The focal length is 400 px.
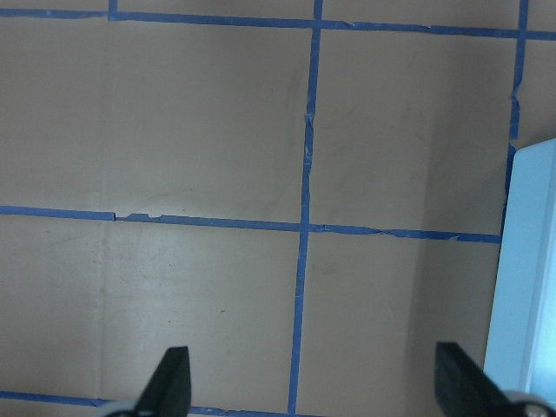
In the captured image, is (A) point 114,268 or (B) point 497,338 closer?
(B) point 497,338

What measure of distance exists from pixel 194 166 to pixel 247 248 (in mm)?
119

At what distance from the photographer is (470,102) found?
0.471m

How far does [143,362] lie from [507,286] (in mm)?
442

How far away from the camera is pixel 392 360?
19.53 inches

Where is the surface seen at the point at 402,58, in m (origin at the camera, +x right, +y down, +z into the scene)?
(0.143, -0.174, 0.470)

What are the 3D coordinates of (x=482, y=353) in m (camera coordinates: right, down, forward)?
(0.247, 0.176, 0.491)

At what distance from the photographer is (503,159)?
1.555ft

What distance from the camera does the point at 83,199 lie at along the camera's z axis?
49.5 cm

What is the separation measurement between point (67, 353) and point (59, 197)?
197 millimetres

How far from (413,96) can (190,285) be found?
0.349 metres

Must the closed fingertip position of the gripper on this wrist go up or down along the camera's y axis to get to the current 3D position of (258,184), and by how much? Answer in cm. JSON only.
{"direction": "up", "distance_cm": 8.7}

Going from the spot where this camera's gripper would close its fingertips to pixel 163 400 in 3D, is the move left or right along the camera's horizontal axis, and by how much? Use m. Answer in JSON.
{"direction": "left", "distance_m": 0.045}

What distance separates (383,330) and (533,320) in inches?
6.43

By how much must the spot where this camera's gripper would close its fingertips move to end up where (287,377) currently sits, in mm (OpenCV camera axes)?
(-2, 152, 342)

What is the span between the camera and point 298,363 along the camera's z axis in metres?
0.501

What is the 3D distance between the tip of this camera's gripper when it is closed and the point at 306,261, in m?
0.331

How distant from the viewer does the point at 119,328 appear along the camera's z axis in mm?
505

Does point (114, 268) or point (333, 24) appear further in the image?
point (114, 268)

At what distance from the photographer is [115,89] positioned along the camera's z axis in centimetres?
48.4

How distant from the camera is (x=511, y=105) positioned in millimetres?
469

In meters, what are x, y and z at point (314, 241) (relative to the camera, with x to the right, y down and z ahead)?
(0.042, 0.039, 0.489)

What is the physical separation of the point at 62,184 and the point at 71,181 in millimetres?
12

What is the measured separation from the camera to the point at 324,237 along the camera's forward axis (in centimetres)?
48.8
